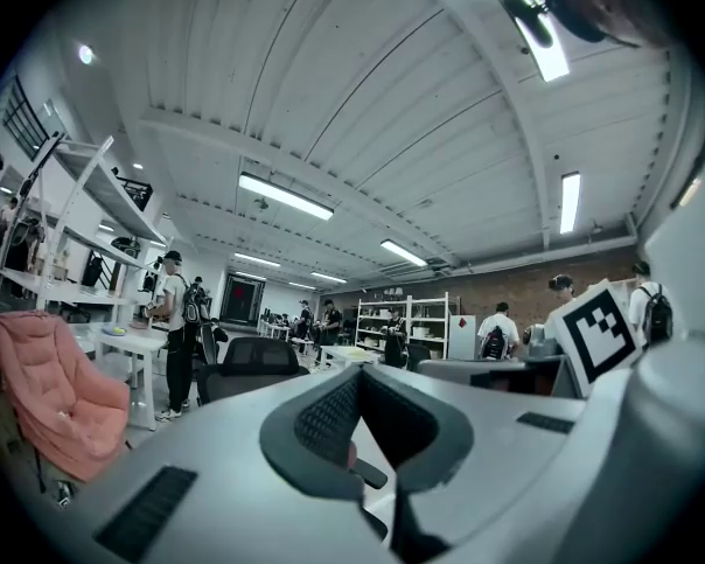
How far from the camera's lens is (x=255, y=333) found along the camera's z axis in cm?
477.7

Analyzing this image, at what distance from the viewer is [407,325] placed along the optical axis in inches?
165.25

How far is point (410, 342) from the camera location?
4.162 m

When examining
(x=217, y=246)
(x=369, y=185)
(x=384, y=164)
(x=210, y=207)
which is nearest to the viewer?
(x=384, y=164)

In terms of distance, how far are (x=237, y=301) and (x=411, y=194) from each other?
16.907 ft

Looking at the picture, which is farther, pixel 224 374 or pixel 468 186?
pixel 468 186

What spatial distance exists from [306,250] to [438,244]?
3.214 meters

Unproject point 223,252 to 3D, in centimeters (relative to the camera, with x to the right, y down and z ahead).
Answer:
(-366.0, -81.0, 435.0)

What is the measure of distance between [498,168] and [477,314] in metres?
3.120

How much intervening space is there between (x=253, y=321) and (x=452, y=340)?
522.5cm

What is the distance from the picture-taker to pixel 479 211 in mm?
2219

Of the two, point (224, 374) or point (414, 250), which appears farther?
point (414, 250)

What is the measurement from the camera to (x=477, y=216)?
91.59 inches

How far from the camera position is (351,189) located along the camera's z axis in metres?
2.201

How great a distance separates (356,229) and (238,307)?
4.060 meters

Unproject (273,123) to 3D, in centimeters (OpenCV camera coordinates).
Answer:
(-80.8, -160.2, 133.1)

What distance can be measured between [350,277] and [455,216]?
3.462m

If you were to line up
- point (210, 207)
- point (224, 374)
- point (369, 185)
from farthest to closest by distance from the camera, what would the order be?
point (210, 207), point (369, 185), point (224, 374)

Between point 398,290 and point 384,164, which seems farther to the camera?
point 398,290

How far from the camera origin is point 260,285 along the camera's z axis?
498.4 cm

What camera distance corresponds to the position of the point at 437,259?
4.086 metres

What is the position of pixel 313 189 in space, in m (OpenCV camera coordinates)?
(-0.564, -1.320, 2.324)

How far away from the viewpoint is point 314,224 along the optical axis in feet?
10.953
